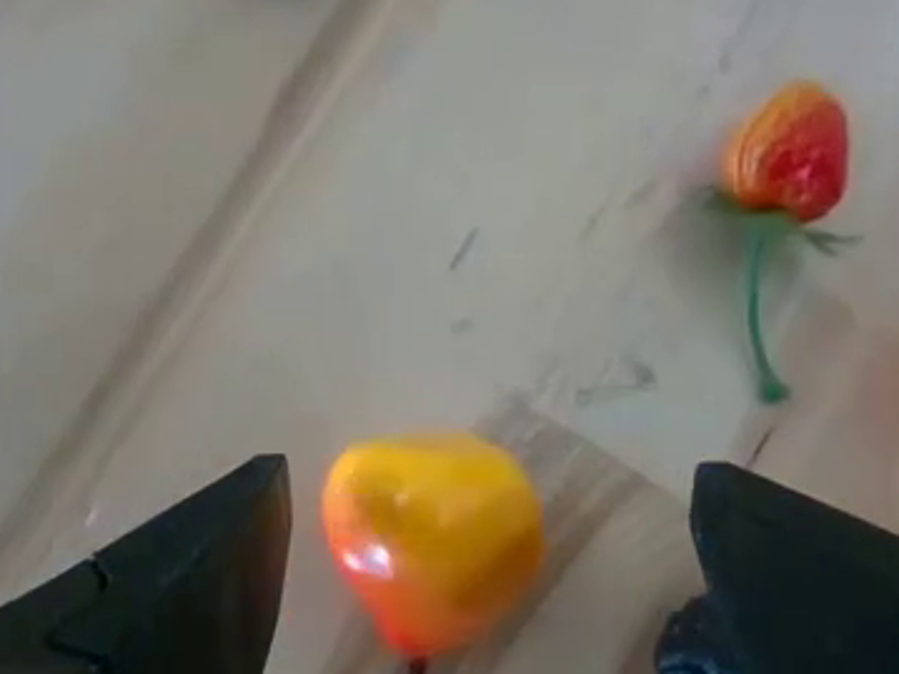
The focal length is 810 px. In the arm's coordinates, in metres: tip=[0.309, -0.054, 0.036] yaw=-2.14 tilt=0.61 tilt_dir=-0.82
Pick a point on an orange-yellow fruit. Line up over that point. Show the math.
Orange-yellow fruit: at (431, 542)
Spot straight below the gripper: (483, 495)
Gap right in the picture ≈ -0.008 m
Gap up in the picture ≈ -0.006 m
Picture right, in the arm's axes = (cos(yaw), sin(yaw)) = (cos(-2.14), sin(-2.14)) = (-0.539, -0.842)
Picture up, in the arm's axes = (-sin(yaw), cos(yaw)) = (0.842, -0.539)
Move = gap right · picture right + gap up · picture up = -0.008 · (-0.539, -0.842) + (-0.006) · (0.842, -0.539) = (-0.001, 0.010) m
Target = tip + move = (0.309, -0.054) + (-0.001, 0.010) = (0.308, -0.044) m
Distance to move = √((-0.001)² + 0.010²) = 0.010 m
Already lined up (within 0.02 m)? 0.010 < 0.02, so yes
